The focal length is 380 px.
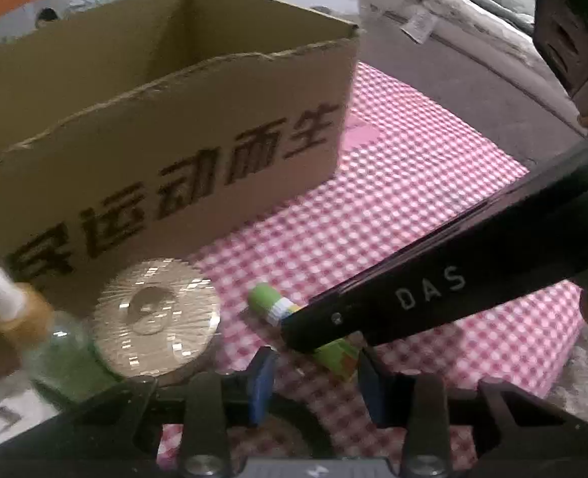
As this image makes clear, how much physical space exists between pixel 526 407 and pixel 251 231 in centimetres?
18.2

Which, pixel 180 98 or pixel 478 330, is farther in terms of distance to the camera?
pixel 478 330

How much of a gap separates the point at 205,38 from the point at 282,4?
131 millimetres

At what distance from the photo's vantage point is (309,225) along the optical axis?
23.2 centimetres

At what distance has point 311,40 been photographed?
21.0 centimetres

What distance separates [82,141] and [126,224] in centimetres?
5.2

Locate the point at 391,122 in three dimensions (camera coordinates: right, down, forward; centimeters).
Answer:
(8.6, -10.5, 31.7)

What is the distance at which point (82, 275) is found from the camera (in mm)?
164

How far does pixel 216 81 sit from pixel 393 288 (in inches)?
4.32

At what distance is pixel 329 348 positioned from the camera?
0.162 metres

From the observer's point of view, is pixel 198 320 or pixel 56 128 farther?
pixel 198 320

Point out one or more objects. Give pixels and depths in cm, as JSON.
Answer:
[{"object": "dropper bottle", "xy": [25, 322], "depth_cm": 10.1}, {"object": "gold ribbed lid", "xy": [157, 317], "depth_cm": 14.1}, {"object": "grey sofa", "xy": [464, 54], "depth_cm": 52.0}, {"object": "open cardboard box", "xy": [162, 150], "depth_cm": 15.3}]

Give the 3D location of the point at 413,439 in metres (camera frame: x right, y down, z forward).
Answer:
(0.024, 0.039, 0.064)

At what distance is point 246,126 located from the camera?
176 millimetres

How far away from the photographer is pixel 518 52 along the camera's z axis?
16.95 inches

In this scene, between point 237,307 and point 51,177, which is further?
point 237,307

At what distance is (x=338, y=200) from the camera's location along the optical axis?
248 millimetres

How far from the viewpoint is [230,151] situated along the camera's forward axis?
181 mm
